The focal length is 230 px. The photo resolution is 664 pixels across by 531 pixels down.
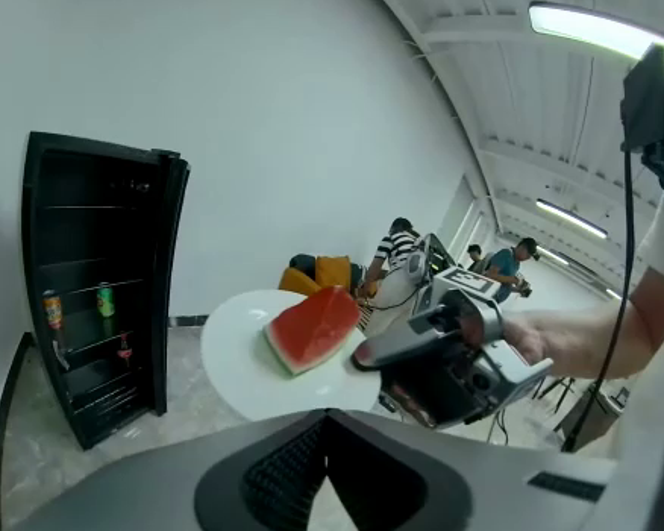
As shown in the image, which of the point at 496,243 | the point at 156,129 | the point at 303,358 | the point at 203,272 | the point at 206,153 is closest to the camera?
the point at 303,358

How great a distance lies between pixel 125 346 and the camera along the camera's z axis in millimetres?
639

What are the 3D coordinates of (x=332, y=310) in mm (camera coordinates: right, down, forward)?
(1, 36, 181)

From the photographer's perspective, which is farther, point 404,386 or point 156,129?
point 156,129

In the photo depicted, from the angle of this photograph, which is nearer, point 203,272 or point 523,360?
point 523,360

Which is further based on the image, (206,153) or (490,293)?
(206,153)

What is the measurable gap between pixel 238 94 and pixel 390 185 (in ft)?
5.07

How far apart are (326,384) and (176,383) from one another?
1.23 m

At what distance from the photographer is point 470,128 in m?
2.49

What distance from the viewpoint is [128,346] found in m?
0.65

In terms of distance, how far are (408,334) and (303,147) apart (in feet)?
5.15

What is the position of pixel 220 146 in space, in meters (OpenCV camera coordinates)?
(-0.607, -0.675, 1.154)

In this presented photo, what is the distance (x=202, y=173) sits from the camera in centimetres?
115.1

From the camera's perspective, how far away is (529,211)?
11.948ft

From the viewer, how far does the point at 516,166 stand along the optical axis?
302.6cm

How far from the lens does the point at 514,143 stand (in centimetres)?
243.3

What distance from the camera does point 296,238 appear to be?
175.4 centimetres

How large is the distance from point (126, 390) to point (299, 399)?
1.04 metres

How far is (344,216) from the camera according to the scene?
1.98m

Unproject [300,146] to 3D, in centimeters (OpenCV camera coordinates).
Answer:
(-20.3, -79.8, 146.7)

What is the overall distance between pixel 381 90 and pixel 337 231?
48.65 inches

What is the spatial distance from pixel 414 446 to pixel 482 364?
150 mm

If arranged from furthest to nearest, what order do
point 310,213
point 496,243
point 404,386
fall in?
point 496,243 → point 310,213 → point 404,386
